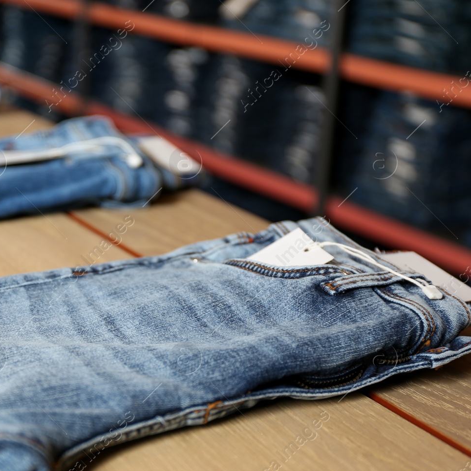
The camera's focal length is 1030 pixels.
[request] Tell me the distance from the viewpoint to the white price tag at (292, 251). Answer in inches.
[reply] 26.2 inches
